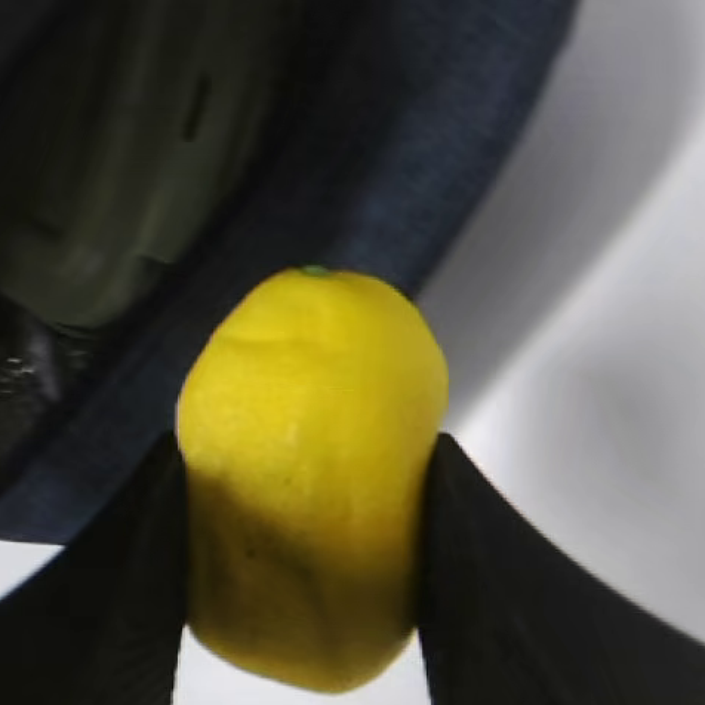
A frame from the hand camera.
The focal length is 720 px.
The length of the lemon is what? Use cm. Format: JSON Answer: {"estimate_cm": 5.7}
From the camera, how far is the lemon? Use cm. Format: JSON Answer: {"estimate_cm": 9.5}
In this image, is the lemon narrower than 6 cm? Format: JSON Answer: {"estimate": true}
